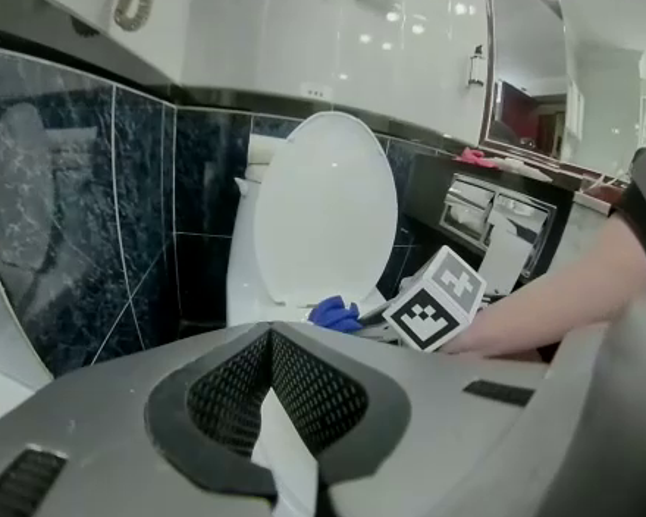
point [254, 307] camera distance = 493 millimeters.
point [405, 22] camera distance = 496 millimeters.
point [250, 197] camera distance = 496 millimeters.
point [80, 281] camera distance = 187 millimeters.
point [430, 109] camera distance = 685 millimeters.
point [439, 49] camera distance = 576 millimeters.
